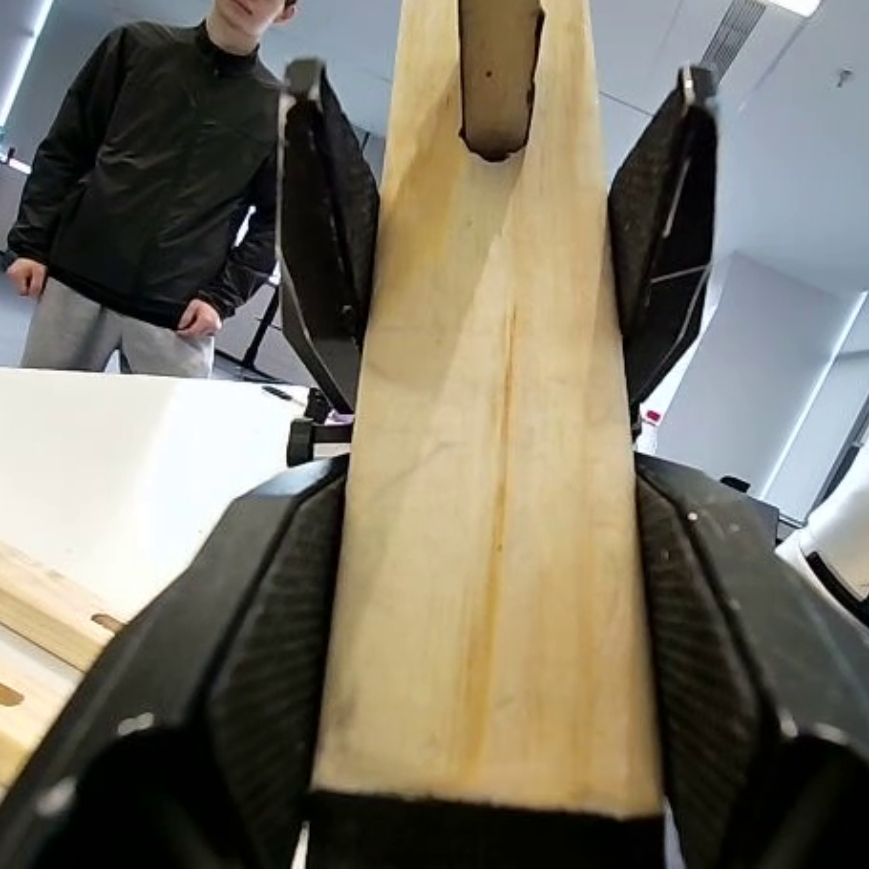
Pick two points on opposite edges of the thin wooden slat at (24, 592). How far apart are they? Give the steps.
True span: about 3.6 cm
Edges: (6, 624), (41, 565)
Span in pixels = sqrt((41 - 6)^2 + (624 - 565)^2) = 69 px
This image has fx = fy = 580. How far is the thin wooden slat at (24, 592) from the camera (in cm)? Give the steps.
Depth = focal length * true span / span in pixels = 580 * 3.6 / 69 = 30.3 cm
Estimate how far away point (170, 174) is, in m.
1.245
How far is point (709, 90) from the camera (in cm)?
8.0
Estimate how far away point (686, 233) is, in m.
0.086
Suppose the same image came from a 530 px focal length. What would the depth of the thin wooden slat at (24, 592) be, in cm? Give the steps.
Depth = focal length * true span / span in pixels = 530 * 3.6 / 69 = 27.7 cm
